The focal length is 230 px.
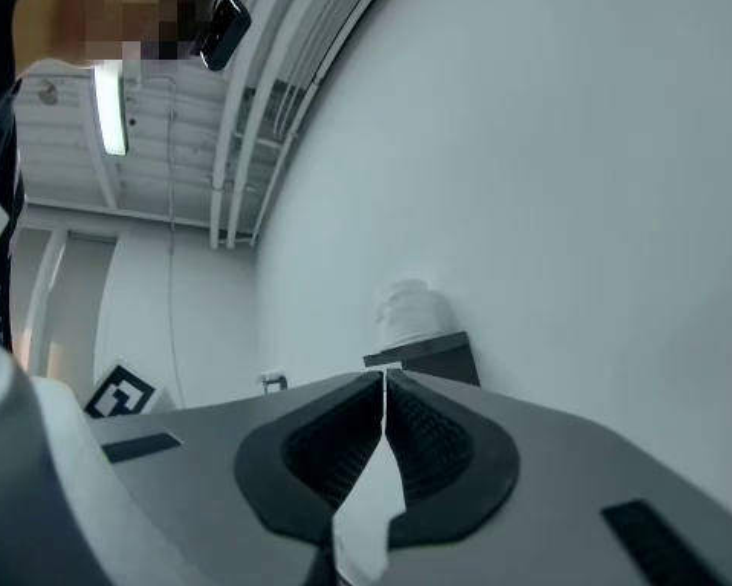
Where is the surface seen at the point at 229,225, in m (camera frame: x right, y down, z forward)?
(-1.305, -0.599, 1.987)

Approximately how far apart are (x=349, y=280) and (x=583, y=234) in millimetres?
562

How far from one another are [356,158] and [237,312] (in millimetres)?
2020

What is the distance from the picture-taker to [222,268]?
2.23m

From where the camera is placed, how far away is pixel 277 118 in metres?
1.20

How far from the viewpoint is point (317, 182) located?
3.161ft

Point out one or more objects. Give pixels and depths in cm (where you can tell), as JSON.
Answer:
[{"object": "full roll", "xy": [414, 312], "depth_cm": 35.4}, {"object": "holder", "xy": [425, 360]}]

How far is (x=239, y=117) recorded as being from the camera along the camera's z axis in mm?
1166

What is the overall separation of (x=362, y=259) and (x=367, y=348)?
0.23 metres

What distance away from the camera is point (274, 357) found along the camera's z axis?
1479 millimetres

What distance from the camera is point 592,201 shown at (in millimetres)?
187

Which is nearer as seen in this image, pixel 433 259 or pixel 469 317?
pixel 469 317

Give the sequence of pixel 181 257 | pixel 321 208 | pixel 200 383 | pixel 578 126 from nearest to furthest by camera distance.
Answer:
pixel 578 126, pixel 321 208, pixel 200 383, pixel 181 257

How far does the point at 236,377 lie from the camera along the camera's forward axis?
1.93 meters

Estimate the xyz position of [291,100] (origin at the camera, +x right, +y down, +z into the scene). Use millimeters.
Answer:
(-489, -1152, 1096)

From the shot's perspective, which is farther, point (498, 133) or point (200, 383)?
point (200, 383)

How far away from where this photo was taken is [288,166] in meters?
1.54

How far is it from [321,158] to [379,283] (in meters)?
0.75
